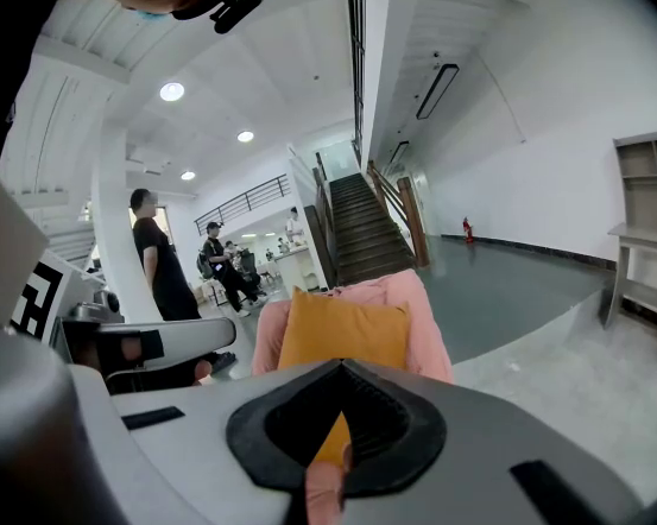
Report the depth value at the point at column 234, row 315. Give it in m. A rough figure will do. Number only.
3.1
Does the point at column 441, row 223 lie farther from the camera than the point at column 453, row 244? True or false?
true
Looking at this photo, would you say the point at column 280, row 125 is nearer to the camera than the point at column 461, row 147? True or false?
false
